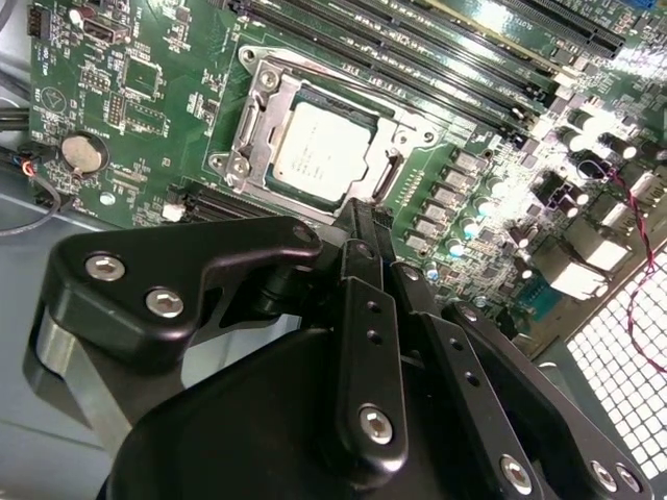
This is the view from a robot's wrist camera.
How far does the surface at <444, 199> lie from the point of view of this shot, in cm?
About 21.6 centimeters from the camera.
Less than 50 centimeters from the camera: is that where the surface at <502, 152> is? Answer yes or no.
yes
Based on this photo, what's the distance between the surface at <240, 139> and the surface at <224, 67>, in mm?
33 millimeters
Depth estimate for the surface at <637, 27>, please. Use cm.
17.7 centimeters from the camera.
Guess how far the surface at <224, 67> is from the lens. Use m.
I'd estimate 0.192 meters.
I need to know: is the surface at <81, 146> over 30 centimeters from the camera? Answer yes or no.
no
